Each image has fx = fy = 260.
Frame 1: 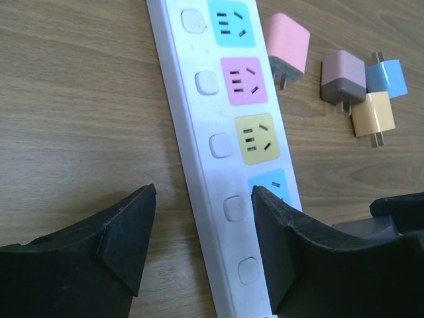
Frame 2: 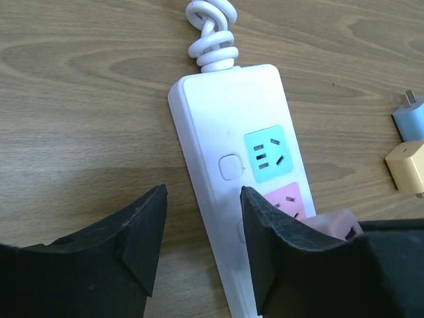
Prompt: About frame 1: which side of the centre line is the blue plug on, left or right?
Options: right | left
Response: right

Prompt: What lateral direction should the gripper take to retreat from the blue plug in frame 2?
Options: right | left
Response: left

